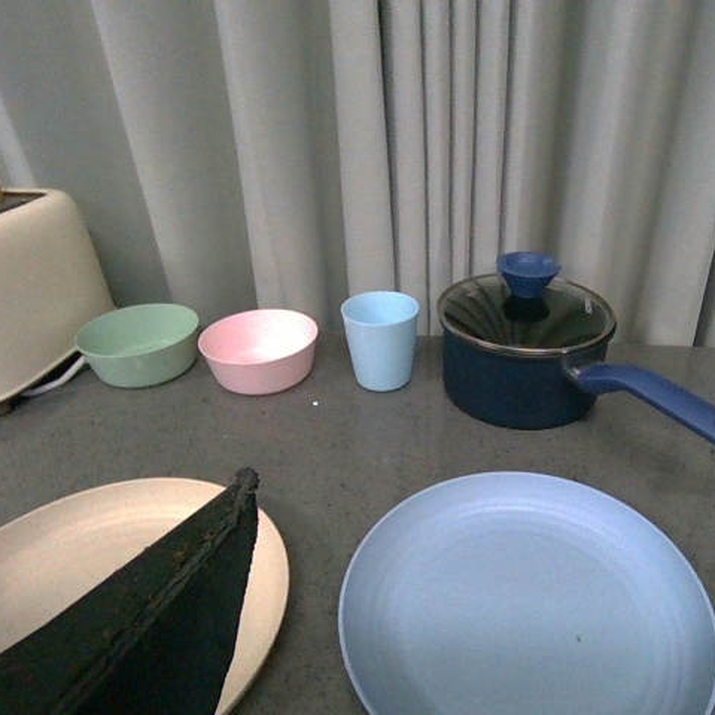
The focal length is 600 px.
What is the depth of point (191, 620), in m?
0.078
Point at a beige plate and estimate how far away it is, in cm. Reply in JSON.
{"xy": [60, 550], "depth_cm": 40.4}
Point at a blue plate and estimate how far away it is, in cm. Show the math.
Pixel: (528, 612)
Edges: (340, 593), (706, 593)
Size in the image = 706 - 340 = 366 px
True size: about 22.5 cm
Distance from the camera = focal length * true size / size in the image = 600 * 22.5 / 366 = 36.9 cm
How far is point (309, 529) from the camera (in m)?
0.441
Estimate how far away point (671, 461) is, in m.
0.520
